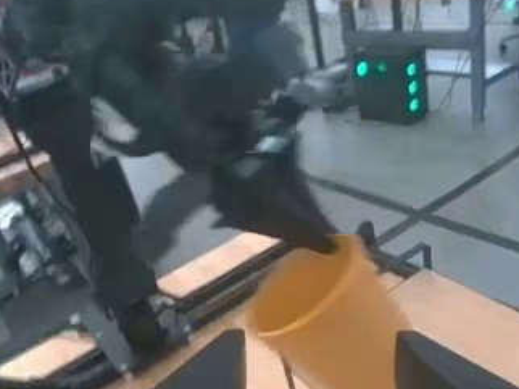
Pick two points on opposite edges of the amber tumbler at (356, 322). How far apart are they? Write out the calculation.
Real span ≈ 7.4 cm
Edges: (311, 378), (385, 288)
Span in pixels = √((385 - 311)² + (378 - 288)²) = 117 px
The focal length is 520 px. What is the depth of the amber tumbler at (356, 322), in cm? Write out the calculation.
Distance from the camera = focal length × real span / span in pixels = 520 × 7.4 / 117 = 32.9 cm
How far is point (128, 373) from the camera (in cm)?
75.2
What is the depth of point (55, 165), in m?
0.579
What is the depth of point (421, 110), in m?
3.650
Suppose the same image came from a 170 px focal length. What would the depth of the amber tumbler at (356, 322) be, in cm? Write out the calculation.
Distance from the camera = focal length × real span / span in pixels = 170 × 7.4 / 117 = 10.8 cm
